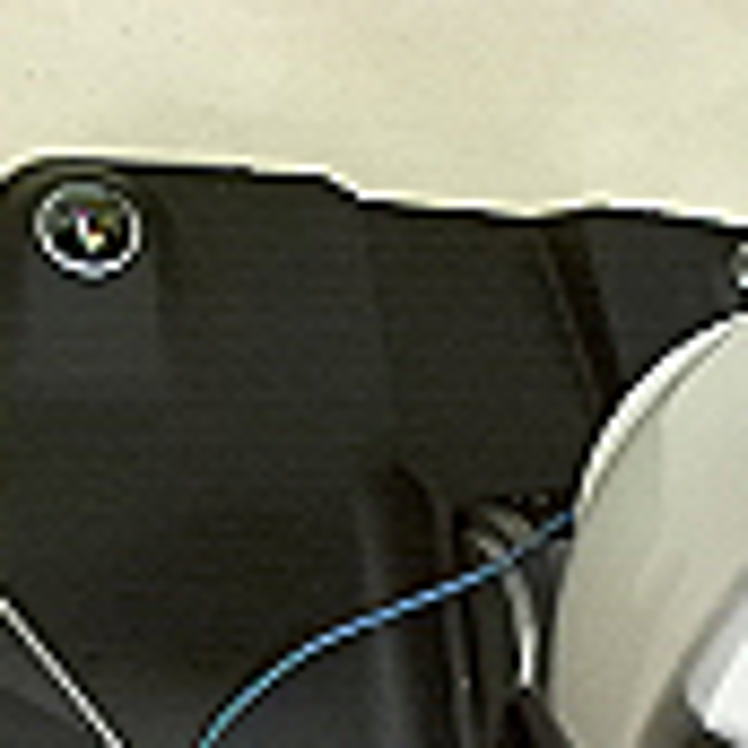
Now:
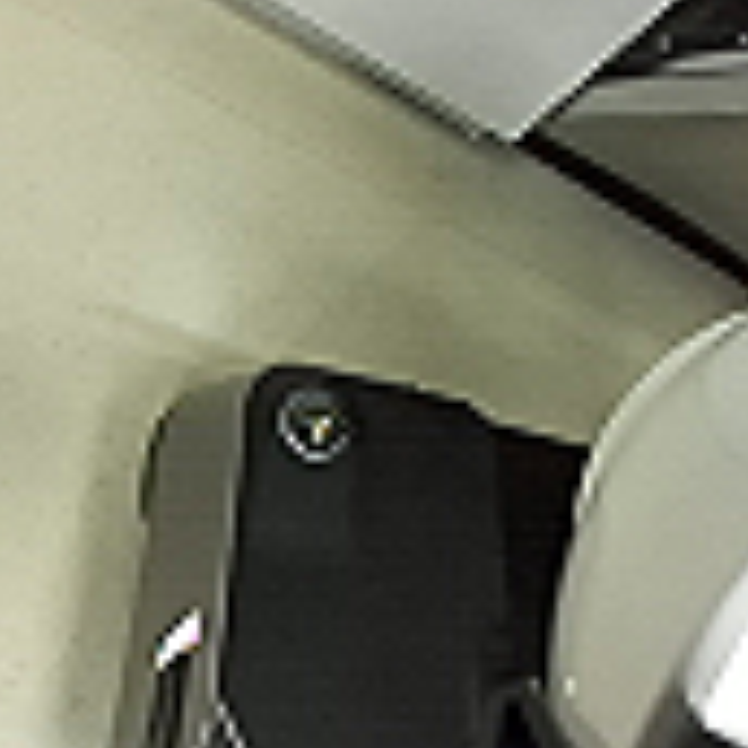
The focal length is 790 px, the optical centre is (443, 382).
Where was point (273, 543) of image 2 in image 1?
[50, 384]
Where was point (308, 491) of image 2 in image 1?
[92, 311]
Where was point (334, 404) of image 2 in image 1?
[116, 199]
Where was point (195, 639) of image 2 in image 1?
out of view
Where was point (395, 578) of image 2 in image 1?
[230, 403]
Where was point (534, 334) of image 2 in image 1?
[463, 105]
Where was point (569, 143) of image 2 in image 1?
out of view
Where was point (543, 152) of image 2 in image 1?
out of view
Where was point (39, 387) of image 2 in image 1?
out of view
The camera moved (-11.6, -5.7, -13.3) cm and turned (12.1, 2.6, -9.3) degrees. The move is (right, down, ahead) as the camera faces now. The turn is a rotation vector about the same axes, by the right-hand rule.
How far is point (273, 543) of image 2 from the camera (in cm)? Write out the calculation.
Same point in image 1: (50, 384)
Lens distortion: small
Without the rotation = (50, 384) rotated by (-12.1, -2.6, 9.3) degrees = (-11, 485)
Parallax in x = -11 - 273 = -284 px
Pixels from centre = -11 - 443 = -454 px
Depth = (focal length × move right - pixels from centre × move ahead) / parallax = (790 × (-11.6) - (-454) × (-13.3)) / (-284) = (-9164 - 6038.2) / (-284) = -15202.2 / (-284) = 53.5 cm
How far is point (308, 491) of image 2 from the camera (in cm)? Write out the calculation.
Same point in image 1: (92, 311)
Lens distortion: small
Without the rotation = (92, 311) rotated by (-12.1, -2.6, 9.3) degrees = (53, 418)
Parallax in x = 53 - 308 = -255 px
Pixels from centre = 53 - 443 = -390 px
Depth = (focal length × move right - pixels from centre × move ahead) / parallax = (790 × (-11.6) - (-390) × (-13.3)) / (-255) = (-9164 - 5187) / (-255) = -14351 / (-255) = 56.3 cm
